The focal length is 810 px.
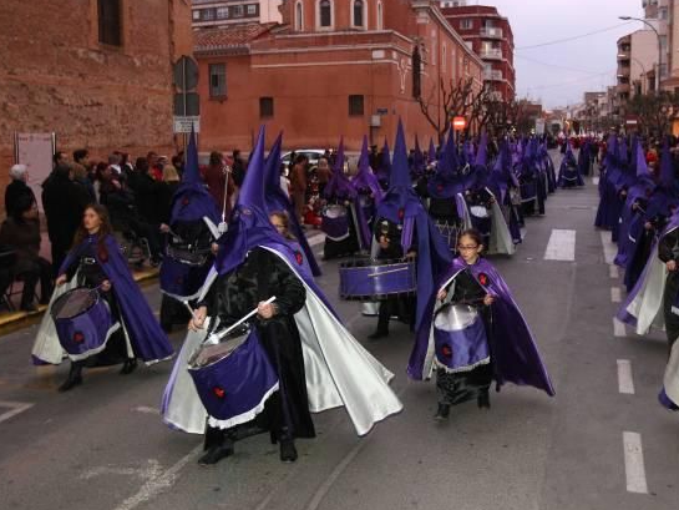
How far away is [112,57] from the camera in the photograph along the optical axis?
22.2m

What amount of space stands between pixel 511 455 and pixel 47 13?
57.6 ft

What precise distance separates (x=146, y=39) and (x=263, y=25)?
33342 mm

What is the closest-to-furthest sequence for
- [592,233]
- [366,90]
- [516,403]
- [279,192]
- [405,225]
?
[516,403]
[405,225]
[279,192]
[592,233]
[366,90]

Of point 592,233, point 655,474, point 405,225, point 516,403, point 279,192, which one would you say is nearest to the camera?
point 655,474

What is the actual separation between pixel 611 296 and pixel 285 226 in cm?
590

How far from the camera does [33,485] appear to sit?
567 centimetres

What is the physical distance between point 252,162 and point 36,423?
2.94 metres

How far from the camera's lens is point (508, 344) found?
7116 millimetres

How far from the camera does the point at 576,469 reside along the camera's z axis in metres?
5.67

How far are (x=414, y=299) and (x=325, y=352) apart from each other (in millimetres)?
3651

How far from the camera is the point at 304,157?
22.5m

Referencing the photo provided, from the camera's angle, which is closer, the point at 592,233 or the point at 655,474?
the point at 655,474

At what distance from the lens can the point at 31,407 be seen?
744 centimetres

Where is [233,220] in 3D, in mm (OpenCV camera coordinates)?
(-776, -258, 6010)

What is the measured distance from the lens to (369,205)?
1590cm

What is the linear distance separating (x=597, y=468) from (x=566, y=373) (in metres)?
2.39

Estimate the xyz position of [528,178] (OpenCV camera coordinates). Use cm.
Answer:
(537, -215, 2262)

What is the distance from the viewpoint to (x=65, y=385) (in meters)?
7.90

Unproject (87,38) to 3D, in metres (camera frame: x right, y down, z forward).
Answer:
(-6.45, -5.57, 21.09)

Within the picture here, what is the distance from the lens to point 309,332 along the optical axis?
6213 millimetres

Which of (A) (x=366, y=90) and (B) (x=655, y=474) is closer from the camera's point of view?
(B) (x=655, y=474)

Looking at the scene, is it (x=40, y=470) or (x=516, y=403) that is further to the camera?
(x=516, y=403)
